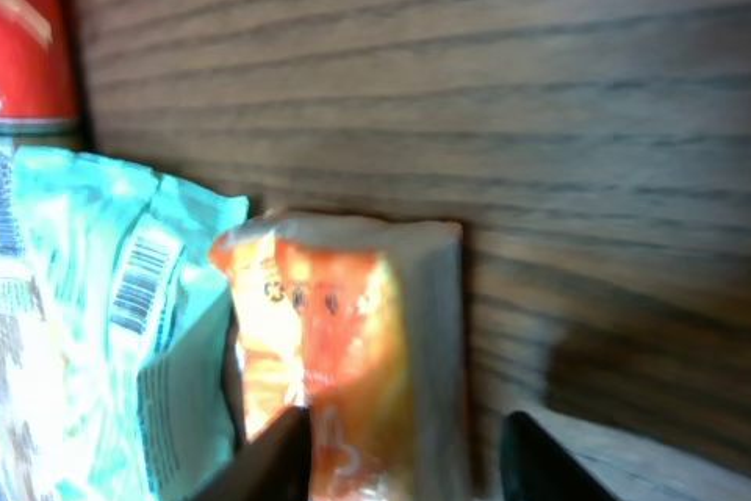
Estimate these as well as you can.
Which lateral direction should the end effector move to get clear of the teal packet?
right
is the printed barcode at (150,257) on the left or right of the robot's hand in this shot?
left
